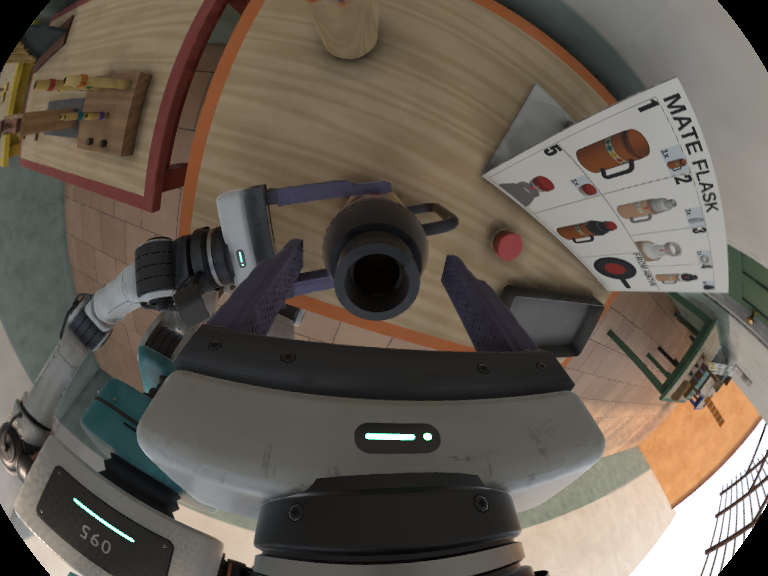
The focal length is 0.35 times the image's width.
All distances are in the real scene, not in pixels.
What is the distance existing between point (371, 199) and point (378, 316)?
92mm

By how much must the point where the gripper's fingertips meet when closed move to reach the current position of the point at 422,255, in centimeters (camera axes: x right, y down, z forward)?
(3.6, -0.3, -1.0)

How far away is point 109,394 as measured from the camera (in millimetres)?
239

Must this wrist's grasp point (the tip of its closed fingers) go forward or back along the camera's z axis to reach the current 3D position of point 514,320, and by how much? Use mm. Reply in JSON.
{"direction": "back", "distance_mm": 81}

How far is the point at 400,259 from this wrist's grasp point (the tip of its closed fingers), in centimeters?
4.8

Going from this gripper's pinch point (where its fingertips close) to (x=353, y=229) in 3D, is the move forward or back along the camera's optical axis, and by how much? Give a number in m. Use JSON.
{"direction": "back", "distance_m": 0.026}

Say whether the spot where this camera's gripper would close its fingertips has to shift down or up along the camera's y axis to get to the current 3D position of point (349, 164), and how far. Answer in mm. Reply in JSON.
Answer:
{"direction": "up", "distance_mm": 150}

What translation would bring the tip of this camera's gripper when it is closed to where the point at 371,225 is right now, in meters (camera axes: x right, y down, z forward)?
(-0.001, -0.021, -0.027)

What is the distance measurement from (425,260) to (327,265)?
78 millimetres

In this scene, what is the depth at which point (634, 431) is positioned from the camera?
3085 mm

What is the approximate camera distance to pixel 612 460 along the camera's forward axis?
3326 mm

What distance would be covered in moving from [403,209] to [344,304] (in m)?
0.09

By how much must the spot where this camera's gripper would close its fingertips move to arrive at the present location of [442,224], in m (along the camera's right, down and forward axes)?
(0.063, -0.038, 0.036)

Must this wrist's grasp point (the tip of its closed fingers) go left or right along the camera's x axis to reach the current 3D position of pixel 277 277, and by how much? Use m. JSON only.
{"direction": "left", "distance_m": 0.052}

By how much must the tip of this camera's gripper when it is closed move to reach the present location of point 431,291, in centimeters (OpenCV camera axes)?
(8.7, 2.8, 23.2)

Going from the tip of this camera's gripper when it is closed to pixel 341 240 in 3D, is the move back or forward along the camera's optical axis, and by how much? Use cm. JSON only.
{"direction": "back", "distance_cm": 2.3}

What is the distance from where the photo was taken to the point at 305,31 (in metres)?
0.24

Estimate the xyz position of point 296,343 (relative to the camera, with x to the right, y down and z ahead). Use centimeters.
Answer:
(-2.6, 1.7, 7.6)

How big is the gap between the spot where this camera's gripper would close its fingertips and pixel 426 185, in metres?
0.21

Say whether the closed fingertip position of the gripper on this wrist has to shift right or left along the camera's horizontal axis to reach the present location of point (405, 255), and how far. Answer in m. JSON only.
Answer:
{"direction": "right", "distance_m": 0.021}
